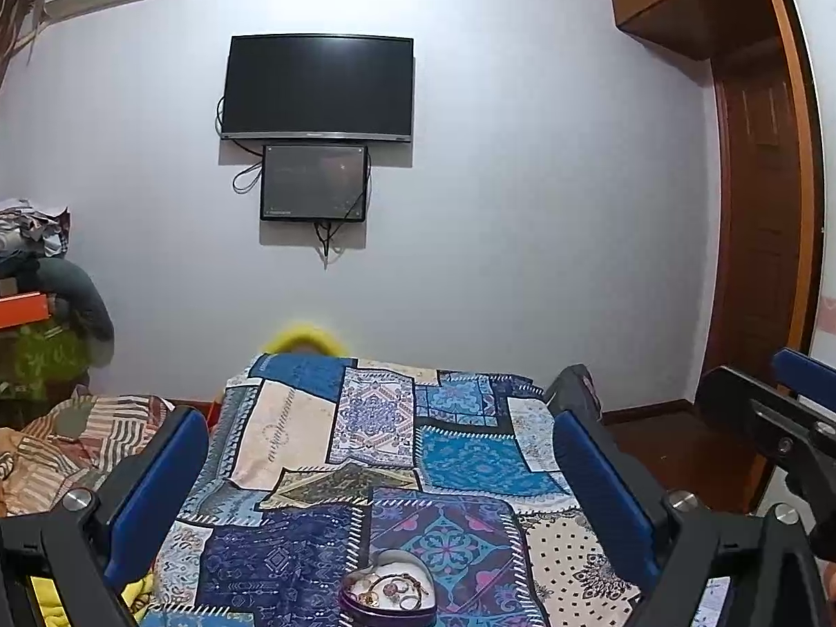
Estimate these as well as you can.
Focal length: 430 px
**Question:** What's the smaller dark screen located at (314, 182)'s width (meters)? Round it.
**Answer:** Around 0.40 meters, I'd say.

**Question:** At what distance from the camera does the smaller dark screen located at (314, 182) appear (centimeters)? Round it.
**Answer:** The smaller dark screen located at (314, 182) sits about 152 centimeters away.

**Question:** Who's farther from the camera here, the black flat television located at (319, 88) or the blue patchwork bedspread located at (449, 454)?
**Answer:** It would be the black flat television.

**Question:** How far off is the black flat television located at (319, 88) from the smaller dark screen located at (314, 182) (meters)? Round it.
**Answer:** It comes to 0.37 meters.

